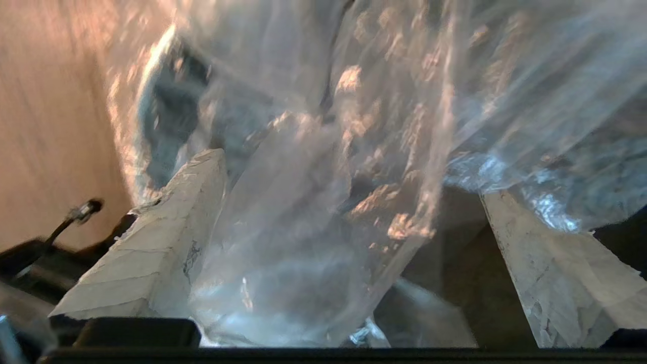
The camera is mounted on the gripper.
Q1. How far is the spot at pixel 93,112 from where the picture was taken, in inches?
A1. Estimated at 23.4 in.

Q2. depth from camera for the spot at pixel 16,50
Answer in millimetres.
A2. Roughly 592 mm from the viewpoint.

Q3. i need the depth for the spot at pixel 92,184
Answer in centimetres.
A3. Its depth is about 70.2 cm.

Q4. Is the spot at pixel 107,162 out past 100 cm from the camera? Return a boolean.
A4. false

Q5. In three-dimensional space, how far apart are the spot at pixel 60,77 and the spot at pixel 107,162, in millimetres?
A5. The distance is about 167 mm.

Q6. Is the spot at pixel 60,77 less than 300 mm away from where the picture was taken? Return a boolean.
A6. false

